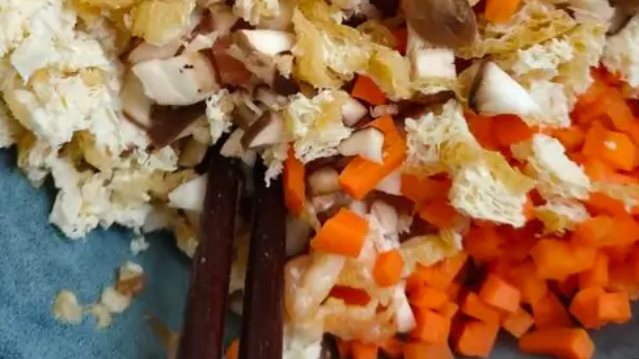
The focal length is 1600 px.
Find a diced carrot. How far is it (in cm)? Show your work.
Position in the image: (375, 170)
Edge pixels: (348, 194), (398, 132)
Size in pixels = √((398 − 348)² + (194 − 132)²) = 80 px
Physical size ≈ 1.3 cm
Depth = focal length × physical size / size in pixels = 1600 × 1.3 / 80 = 26.0 cm
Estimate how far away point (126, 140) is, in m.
0.263
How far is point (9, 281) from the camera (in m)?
0.255
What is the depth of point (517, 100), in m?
0.260
